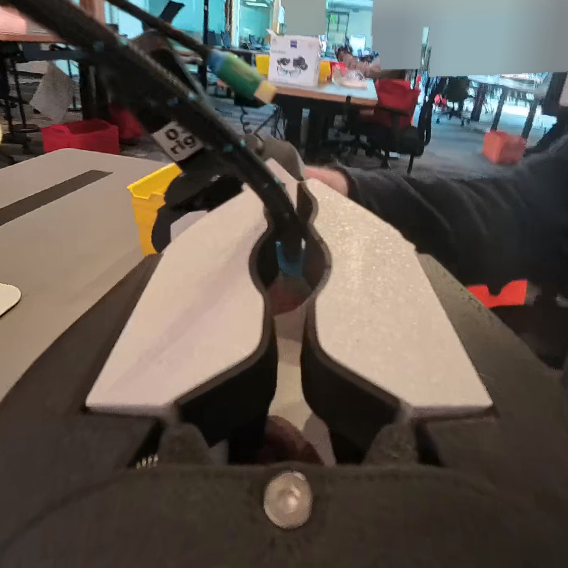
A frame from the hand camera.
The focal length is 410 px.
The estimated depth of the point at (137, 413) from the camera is 6.7cm.
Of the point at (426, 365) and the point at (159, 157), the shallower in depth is the point at (426, 365).
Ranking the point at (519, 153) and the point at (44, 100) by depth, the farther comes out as the point at (519, 153).
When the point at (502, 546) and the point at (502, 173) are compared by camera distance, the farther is the point at (502, 173).
